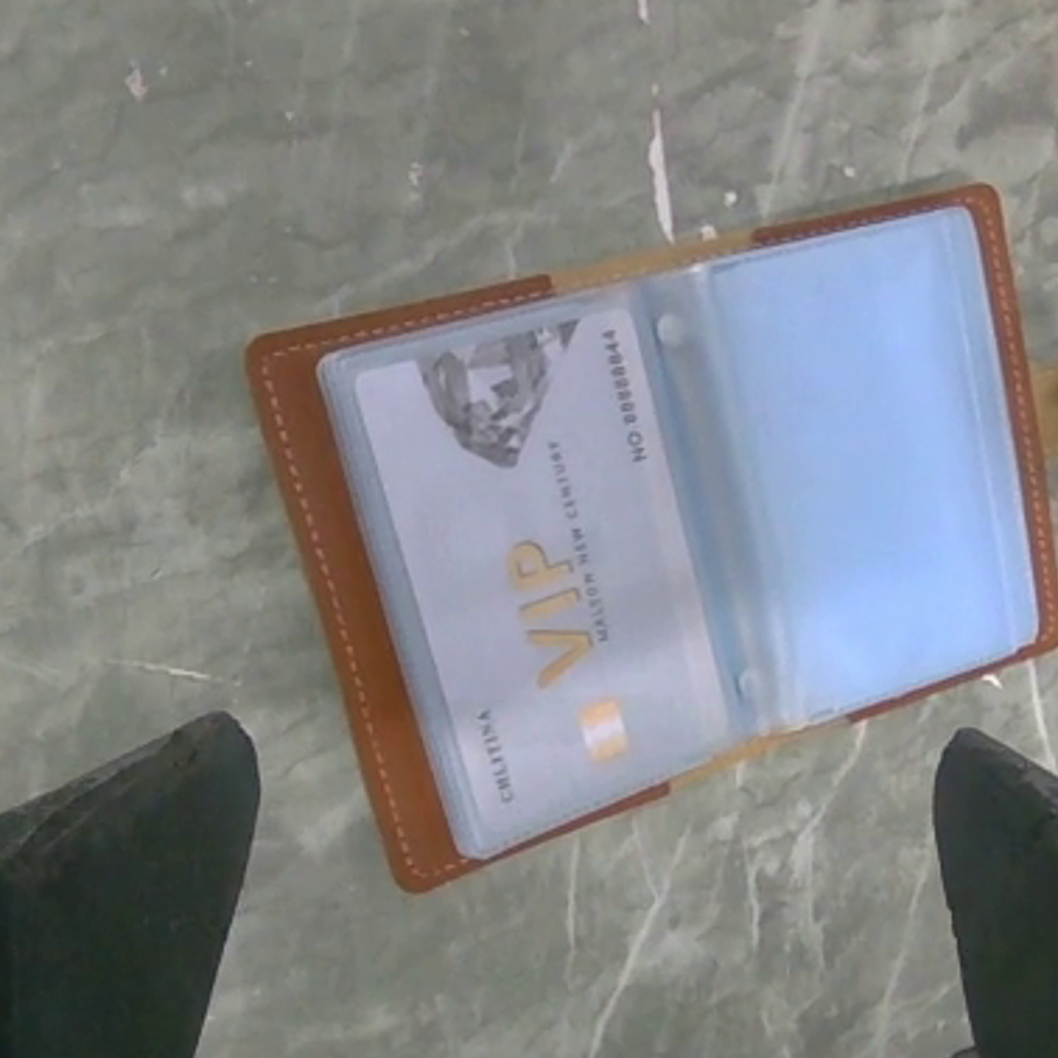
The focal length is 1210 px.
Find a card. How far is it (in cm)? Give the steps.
Position in the image: (549, 577)
Endpoints: (482, 331), (595, 808)
Size in pixels = sqrt((595 - 482)^2 + (808 - 331)^2) = 490 px
Actual size ≈ 9.0 cm
Distance from the camera = focal length * actual size / size in pixels = 1210 * 9.0 / 490 = 22.2 cm
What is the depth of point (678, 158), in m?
0.235
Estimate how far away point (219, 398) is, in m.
0.207
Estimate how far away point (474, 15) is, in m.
0.217
